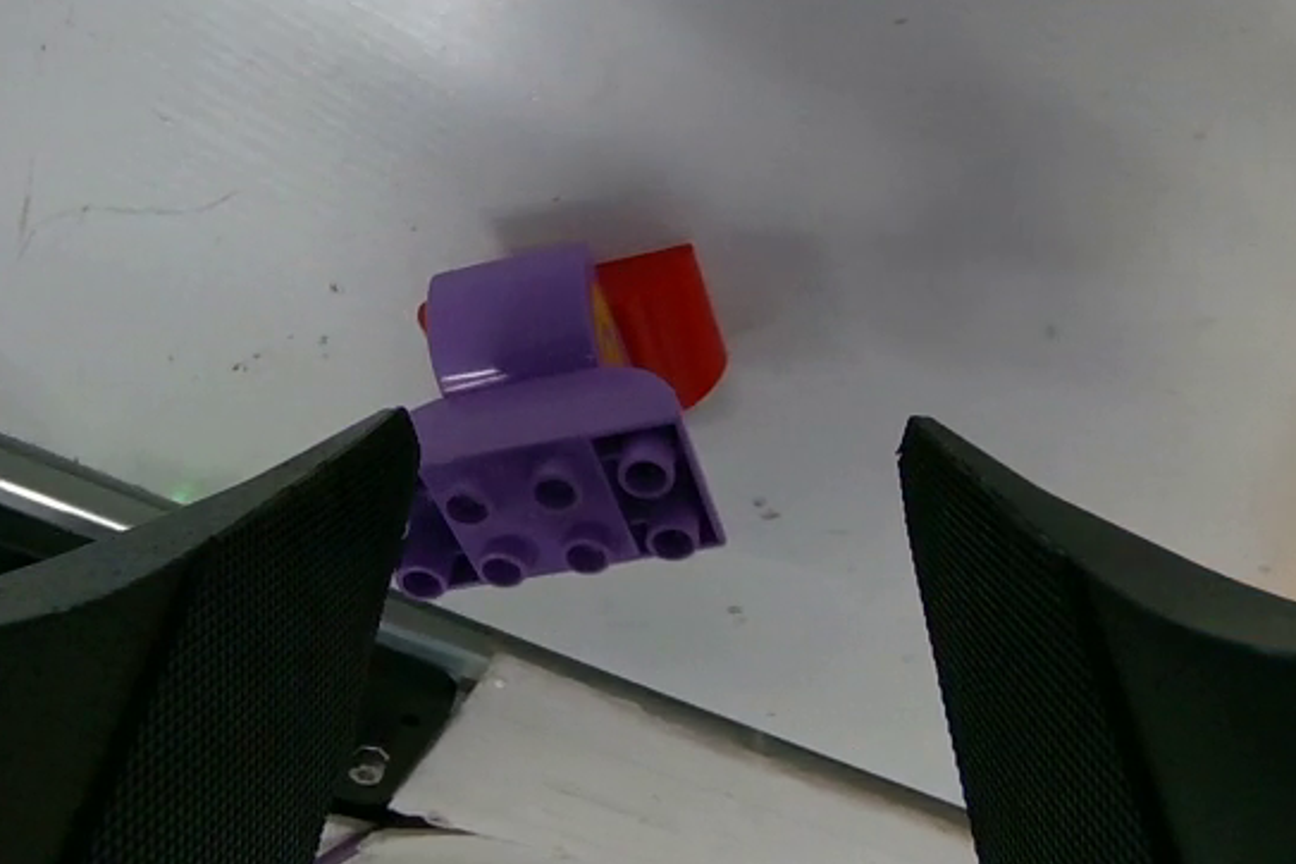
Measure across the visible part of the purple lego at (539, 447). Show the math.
True span ≈ 3.5 cm
Edge pixels: (529, 381), (560, 571)
Span in the image = √((560 − 529)² + (571 − 381)²) = 193 px
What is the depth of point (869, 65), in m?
0.18
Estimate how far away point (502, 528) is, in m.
0.16
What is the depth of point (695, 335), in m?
0.20
